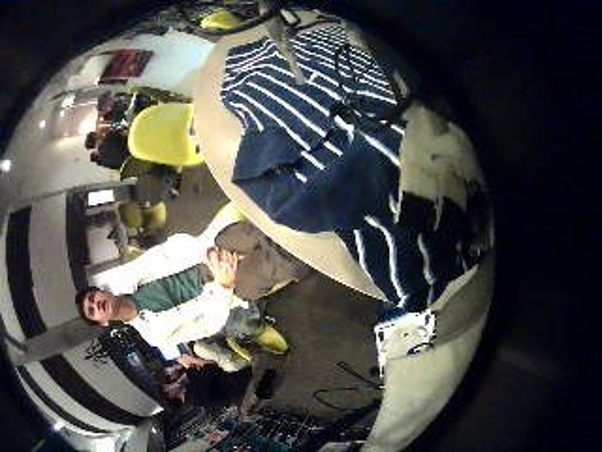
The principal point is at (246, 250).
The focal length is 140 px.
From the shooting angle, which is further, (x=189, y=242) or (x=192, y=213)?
(x=192, y=213)

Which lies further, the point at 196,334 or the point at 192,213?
the point at 192,213

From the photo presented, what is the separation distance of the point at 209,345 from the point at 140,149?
149.2 centimetres

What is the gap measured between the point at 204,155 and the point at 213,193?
1226 mm

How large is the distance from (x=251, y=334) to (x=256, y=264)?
1.048 metres

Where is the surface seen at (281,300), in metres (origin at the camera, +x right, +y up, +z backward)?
(0.324, -0.446, -1.201)

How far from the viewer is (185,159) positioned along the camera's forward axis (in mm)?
757

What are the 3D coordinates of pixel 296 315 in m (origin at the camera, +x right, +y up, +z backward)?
(0.450, -0.571, -1.132)

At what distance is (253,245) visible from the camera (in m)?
0.512

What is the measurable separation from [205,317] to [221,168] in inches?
23.63

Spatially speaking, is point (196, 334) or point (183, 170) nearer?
point (196, 334)

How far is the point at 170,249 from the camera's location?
0.663 meters

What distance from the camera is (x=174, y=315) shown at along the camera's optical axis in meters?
0.553

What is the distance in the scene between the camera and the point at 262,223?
0.232 metres

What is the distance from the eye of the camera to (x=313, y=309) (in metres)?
1.021

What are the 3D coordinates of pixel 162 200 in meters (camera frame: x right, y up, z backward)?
(-1.486, 0.906, -2.244)

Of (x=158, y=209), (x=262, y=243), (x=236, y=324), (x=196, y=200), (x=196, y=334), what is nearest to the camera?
(x=262, y=243)

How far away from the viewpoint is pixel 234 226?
1.914 feet

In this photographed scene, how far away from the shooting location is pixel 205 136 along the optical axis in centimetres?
26.4

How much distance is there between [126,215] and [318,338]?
2.969m

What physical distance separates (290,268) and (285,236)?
153 mm

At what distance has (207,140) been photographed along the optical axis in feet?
0.866

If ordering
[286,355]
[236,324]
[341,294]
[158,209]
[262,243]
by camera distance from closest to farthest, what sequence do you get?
[262,243]
[341,294]
[236,324]
[286,355]
[158,209]
